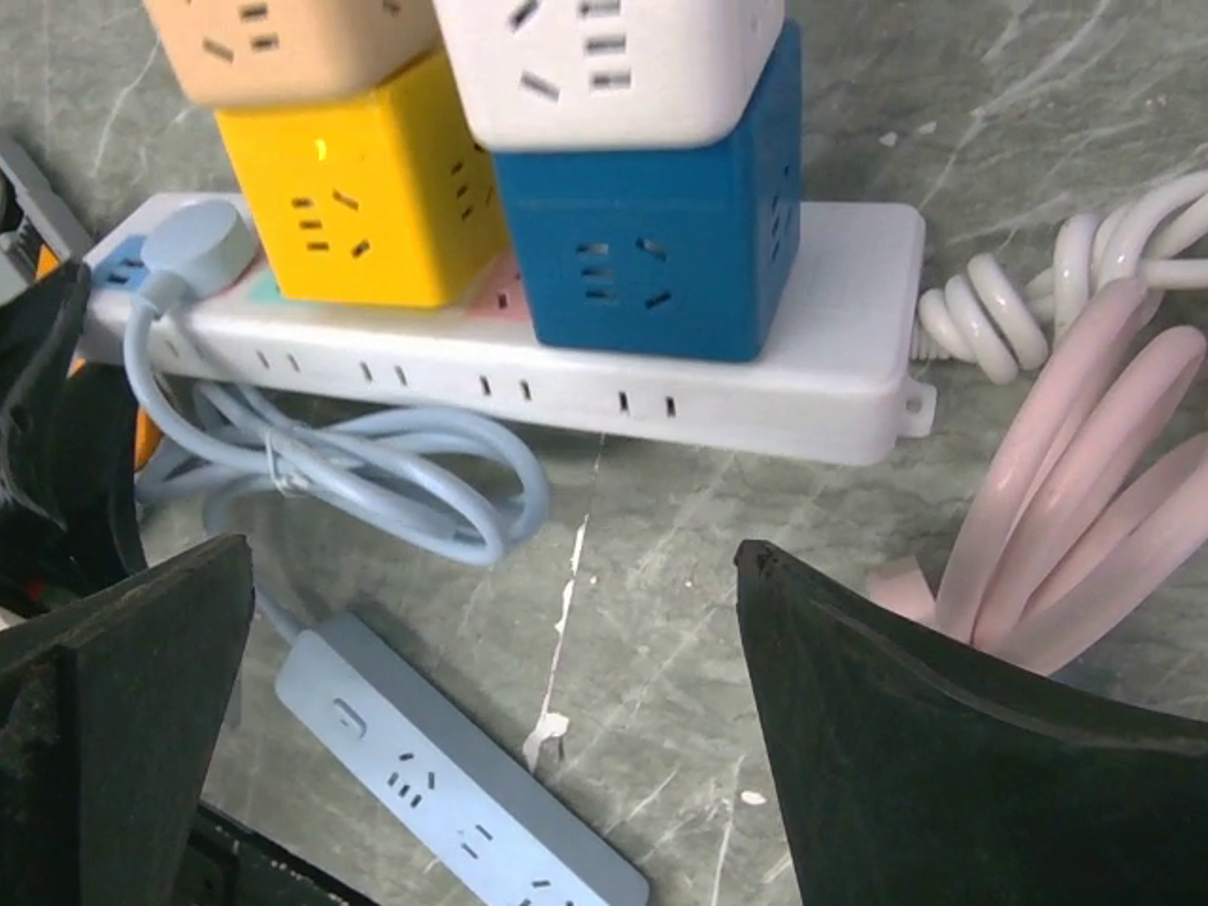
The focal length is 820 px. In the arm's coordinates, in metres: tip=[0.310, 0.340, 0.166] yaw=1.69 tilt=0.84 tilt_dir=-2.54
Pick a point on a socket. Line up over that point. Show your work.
Socket: pixel (504, 835)
Spot straight below the gripper: (714, 445)
Offset right in the picture ≈ -0.069 m
Offset up in the picture ≈ -0.152 m
Picture right, in the arm's axes = (cos(yaw), sin(yaw)) = (cos(1.69), sin(1.69)) = (-0.119, 0.993)
Picture up, in the arm's axes = (-sin(yaw), cos(yaw)) = (-0.993, -0.119)
Move = offset right × picture right + offset up × picture up = -0.069 × (-0.119, 0.993) + (-0.152) × (-0.993, -0.119) = (0.159, -0.050) m
New position = tip + move = (0.310, 0.340) + (0.159, -0.050) = (0.469, 0.290) m
Length of the move = √(0.159² + (-0.050)²) = 0.167 m
Already lined up (within 0.02 m)? 0.167 ≥ 0.02, so no
